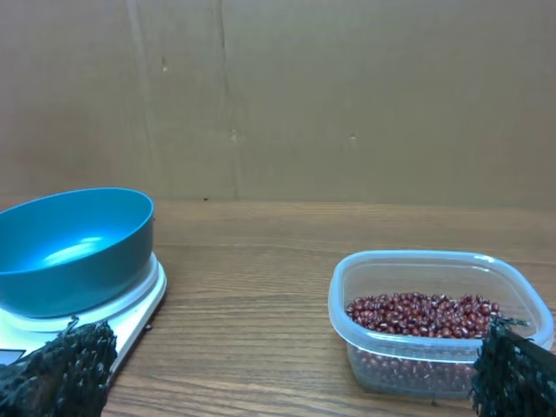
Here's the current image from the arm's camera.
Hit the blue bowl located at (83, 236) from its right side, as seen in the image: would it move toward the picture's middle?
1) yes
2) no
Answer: 2
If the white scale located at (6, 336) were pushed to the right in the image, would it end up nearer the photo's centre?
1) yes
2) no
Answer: 1
